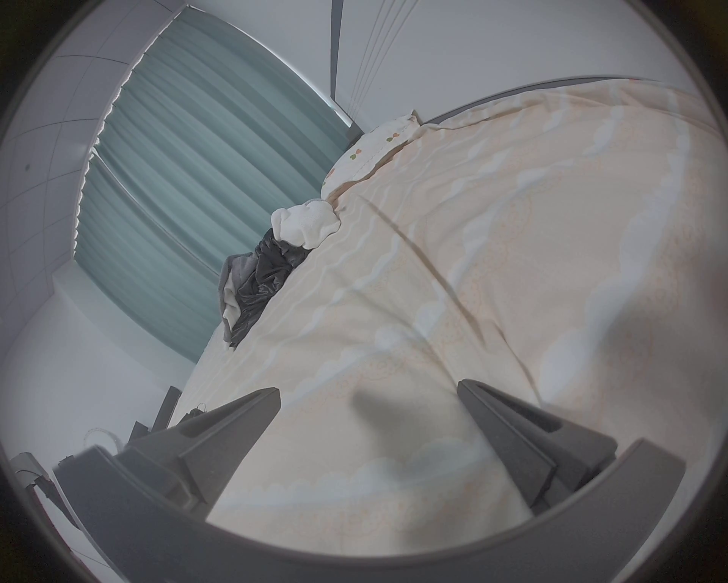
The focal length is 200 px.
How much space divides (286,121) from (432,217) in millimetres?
1661

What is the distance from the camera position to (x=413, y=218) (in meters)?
0.19

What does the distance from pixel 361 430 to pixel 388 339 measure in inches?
2.32

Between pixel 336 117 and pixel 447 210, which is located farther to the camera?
pixel 336 117

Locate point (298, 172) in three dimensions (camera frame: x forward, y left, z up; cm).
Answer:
(134.8, 50.6, 93.7)

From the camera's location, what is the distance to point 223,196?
1303 millimetres

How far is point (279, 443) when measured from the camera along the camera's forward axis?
130 mm

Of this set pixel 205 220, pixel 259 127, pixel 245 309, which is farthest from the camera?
pixel 205 220

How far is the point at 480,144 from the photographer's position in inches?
7.62

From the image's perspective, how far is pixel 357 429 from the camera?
9.8 centimetres

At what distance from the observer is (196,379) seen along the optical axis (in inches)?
29.17

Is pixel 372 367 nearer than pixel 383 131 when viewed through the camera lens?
Yes

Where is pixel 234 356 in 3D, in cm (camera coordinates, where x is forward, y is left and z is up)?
(38.7, 29.3, -14.7)

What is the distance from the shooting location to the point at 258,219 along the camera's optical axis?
1478mm

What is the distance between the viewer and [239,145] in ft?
3.70

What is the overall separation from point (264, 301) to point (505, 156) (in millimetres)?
522

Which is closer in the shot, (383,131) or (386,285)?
(386,285)

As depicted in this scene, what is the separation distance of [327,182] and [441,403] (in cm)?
70.4

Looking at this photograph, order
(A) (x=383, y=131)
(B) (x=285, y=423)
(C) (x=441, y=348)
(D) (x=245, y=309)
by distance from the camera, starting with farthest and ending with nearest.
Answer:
(A) (x=383, y=131), (D) (x=245, y=309), (B) (x=285, y=423), (C) (x=441, y=348)

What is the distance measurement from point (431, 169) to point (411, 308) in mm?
232

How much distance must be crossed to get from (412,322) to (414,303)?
0.046 feet

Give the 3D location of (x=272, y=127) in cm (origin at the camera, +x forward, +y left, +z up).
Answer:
(111.5, 67.6, 122.5)

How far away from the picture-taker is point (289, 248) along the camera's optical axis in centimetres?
45.0
